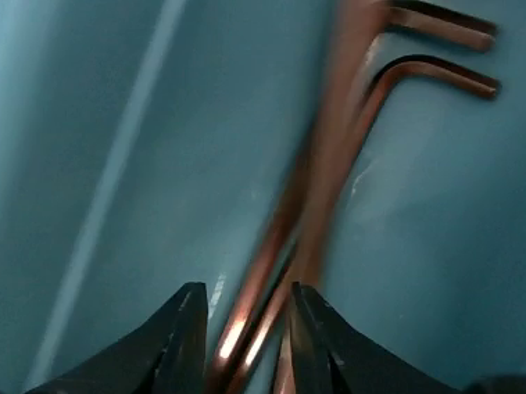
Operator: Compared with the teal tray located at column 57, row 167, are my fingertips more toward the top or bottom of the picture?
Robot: bottom
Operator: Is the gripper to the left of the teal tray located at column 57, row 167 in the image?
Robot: nope
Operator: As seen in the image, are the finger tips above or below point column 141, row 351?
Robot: above
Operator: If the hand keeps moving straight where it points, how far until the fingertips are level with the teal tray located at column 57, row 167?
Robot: about 12 mm
